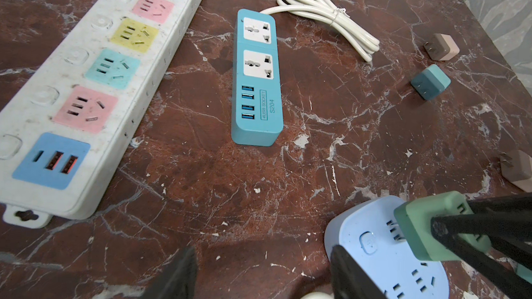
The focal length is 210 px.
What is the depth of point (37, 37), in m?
0.216
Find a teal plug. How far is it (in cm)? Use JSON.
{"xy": [431, 82], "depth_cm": 32.9}
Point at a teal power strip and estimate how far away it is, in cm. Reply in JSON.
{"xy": [257, 125], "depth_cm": 20.9}
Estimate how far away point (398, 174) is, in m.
0.272
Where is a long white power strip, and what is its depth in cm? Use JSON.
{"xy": [41, 162], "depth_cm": 15.1}
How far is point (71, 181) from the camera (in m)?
0.151
